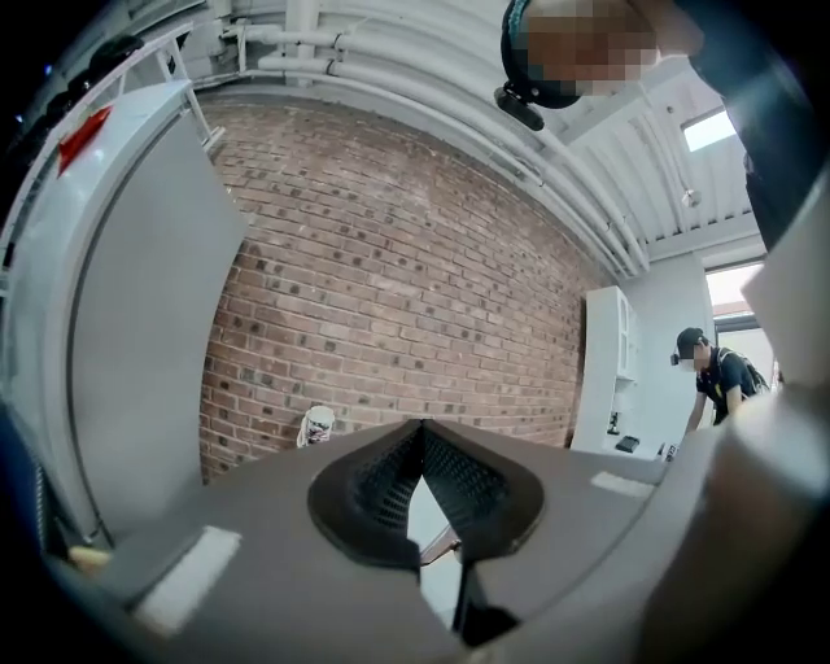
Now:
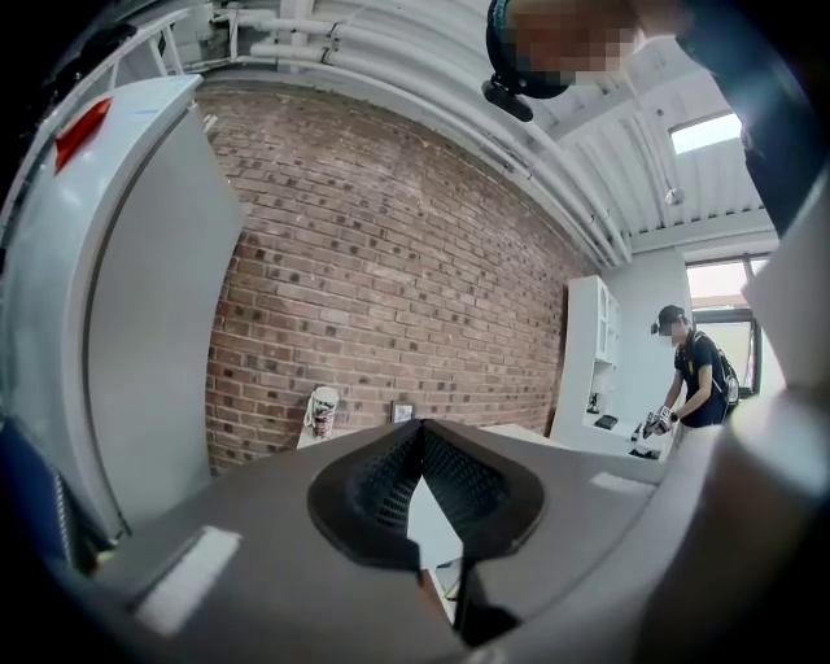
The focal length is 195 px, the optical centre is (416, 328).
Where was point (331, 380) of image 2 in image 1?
[328, 399]
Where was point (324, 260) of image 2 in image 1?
[326, 271]
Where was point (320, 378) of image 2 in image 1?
[317, 396]
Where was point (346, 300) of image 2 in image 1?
[348, 313]
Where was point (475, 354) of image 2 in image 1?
[487, 374]
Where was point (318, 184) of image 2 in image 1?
[322, 194]
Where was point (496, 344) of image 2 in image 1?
[509, 362]
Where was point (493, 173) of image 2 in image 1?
[504, 181]
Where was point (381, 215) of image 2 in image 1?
[387, 226]
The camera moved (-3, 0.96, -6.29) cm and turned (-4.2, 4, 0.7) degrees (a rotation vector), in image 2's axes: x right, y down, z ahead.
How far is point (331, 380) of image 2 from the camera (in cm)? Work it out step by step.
Match in image 1: (328, 399)
Lens distortion: small
Corrected for the turn = (328, 399) rotated by (4.2, -4, -0.7) degrees = (314, 386)
Shift in x = 314 - 331 = -17 px
Pixels from centre = 314 - 416 = -102 px
Depth = (focal length × move right - pixels from centre × move ahead) / shift = (195 × (-3) - (-102) × (-6.29)) / (-17) = (-585 - 641.58) / (-17) = -1226.58 / (-17) = 72.2 cm
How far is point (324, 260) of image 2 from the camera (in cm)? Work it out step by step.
Match in image 1: (326, 271)
Lens distortion: small
Corrected for the turn = (326, 271) rotated by (4.2, -4, -0.7) degrees = (306, 254)
Shift in x = 306 - 324 = -18 px
Pixels from centre = 306 - 416 = -110 px
Depth = (focal length × move right - pixels from centre × move ahead) / shift = (195 × (-3) - (-110) × (-6.29)) / (-18) = (-585 - 691.9) / (-18) = -1276.9 / (-18) = 70.9 cm
